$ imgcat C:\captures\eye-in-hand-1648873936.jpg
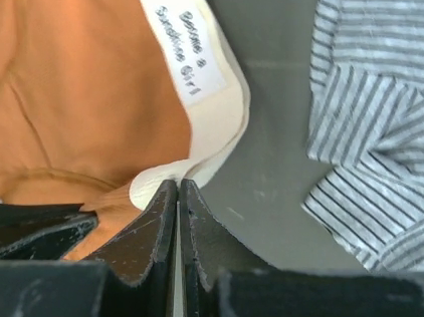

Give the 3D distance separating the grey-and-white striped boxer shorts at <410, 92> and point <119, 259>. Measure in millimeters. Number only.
164
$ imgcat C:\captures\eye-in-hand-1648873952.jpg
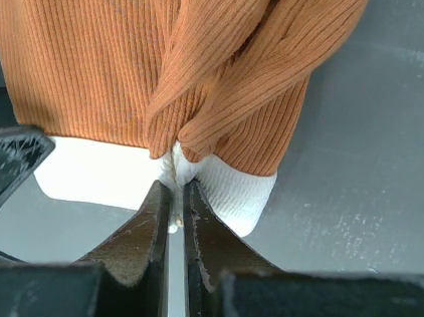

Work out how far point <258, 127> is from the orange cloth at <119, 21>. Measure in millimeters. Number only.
57
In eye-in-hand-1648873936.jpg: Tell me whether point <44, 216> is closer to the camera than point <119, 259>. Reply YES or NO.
NO
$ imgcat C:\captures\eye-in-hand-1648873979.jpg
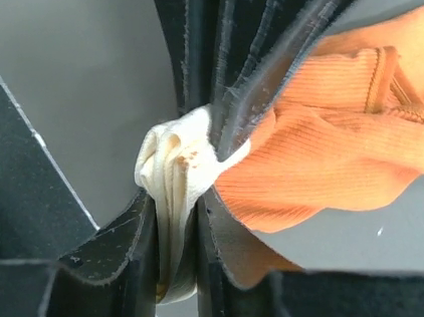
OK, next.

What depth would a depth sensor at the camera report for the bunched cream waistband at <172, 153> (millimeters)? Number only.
110
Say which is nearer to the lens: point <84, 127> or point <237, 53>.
point <237, 53>
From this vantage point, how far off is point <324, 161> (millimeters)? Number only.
169
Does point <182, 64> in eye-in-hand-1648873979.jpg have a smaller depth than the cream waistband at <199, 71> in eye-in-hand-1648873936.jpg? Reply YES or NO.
YES
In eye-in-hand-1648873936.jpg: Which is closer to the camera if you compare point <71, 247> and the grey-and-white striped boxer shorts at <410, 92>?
grey-and-white striped boxer shorts at <410, 92>
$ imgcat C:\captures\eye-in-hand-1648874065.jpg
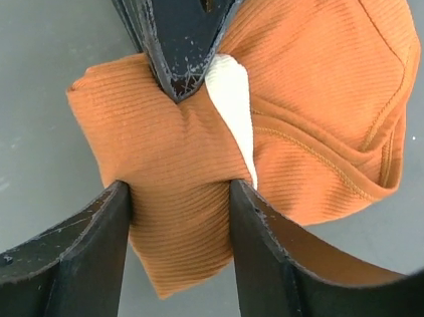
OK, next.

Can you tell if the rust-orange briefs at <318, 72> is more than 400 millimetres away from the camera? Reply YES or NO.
NO
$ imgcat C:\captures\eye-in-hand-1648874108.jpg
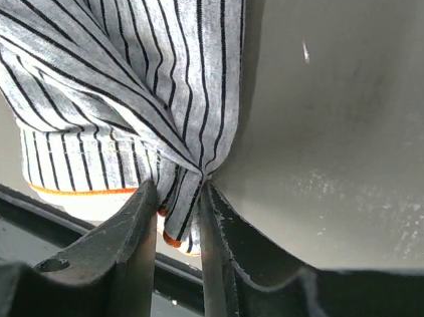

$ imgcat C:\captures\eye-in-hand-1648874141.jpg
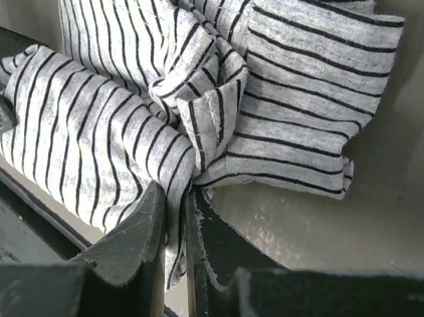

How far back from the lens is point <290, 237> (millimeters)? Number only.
143
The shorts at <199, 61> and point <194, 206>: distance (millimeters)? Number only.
41
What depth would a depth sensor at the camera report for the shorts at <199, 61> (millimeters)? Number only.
110
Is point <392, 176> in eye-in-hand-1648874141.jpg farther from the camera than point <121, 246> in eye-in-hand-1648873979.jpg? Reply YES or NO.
YES
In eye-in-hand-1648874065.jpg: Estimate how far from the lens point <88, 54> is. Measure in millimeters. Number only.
152
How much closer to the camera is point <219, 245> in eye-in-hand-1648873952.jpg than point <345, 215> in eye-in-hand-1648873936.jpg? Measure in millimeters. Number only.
128
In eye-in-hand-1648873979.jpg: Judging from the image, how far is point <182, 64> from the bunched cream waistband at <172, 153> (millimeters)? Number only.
25
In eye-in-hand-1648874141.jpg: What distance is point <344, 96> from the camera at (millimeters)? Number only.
105
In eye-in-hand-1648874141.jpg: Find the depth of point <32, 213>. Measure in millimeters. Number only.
327
